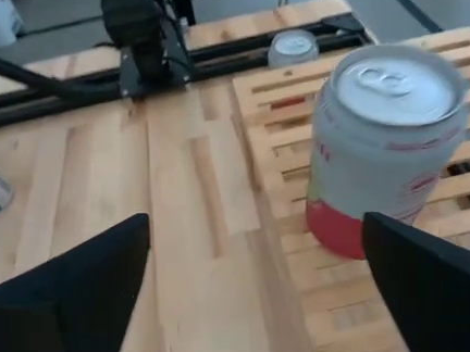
Input: How much lateral travel brings the tool tip in line with the can? Tell me briefly.
Output: Estimate: 55 millimeters to the right.
Input: Distance of the can from the lens? Tell me briefly.
Output: Close to 151 millimeters.
Input: Tool frame: the can's up/down offset from the tool axis? Answer in a sentence.
Output: The can is 10 millimeters up.
